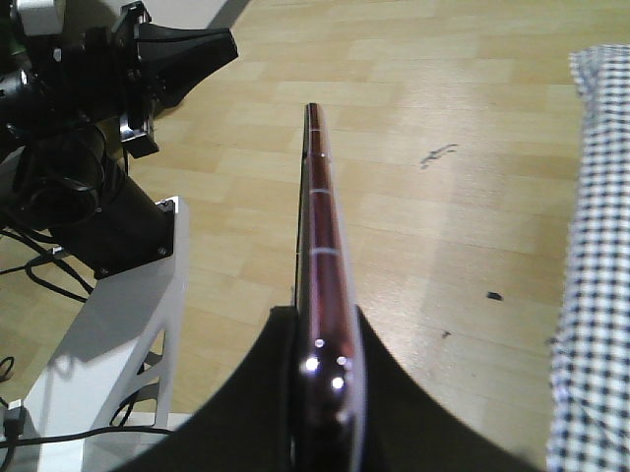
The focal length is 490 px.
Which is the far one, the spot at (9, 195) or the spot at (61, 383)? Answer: spot at (61, 383)
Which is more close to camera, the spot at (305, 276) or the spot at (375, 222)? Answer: spot at (305, 276)
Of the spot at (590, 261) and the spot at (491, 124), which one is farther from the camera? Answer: spot at (491, 124)
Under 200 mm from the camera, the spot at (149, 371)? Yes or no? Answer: No
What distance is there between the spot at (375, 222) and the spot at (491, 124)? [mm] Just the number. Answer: 500
